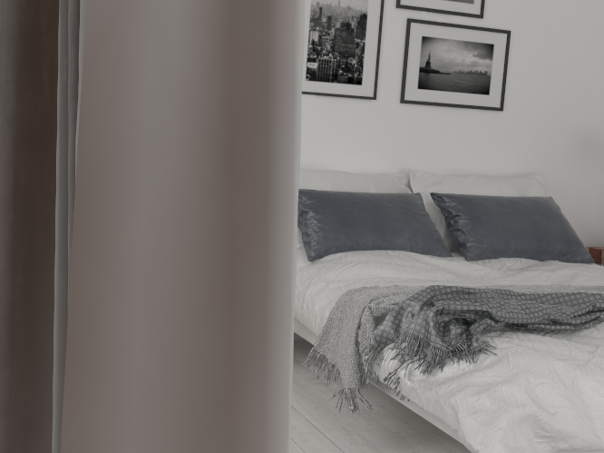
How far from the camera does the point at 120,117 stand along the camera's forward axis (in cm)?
25

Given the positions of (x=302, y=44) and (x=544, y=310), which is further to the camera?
(x=544, y=310)

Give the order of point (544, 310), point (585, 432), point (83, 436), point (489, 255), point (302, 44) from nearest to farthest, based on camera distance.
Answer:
1. point (83, 436)
2. point (302, 44)
3. point (585, 432)
4. point (544, 310)
5. point (489, 255)

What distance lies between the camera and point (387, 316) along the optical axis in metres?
2.96

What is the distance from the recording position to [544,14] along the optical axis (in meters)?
5.07

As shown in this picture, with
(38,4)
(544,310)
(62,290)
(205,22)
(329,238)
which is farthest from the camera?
(329,238)

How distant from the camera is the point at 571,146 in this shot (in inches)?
209

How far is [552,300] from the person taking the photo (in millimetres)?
3212

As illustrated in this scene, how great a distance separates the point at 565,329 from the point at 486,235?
52.4 inches

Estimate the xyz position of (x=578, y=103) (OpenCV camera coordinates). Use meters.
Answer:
(1.76, -0.78, 5.27)

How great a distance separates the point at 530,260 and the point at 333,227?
1.18 m

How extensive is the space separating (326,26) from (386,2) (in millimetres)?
412

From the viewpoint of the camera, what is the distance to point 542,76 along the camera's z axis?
16.8 ft

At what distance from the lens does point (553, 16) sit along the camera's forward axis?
201 inches

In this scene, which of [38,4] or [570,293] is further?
[570,293]

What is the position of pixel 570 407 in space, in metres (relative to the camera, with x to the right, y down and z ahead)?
(0.79, 0.53, 2.46)

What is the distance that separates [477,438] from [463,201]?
2289 mm

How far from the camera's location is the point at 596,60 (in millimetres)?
5283

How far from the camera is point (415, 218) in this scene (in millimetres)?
4190

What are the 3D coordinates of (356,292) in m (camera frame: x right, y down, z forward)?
(0.22, 0.26, 3.25)

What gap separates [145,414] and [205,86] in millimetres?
118

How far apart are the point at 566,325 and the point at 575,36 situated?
9.14ft

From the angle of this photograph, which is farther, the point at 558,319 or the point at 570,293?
the point at 570,293
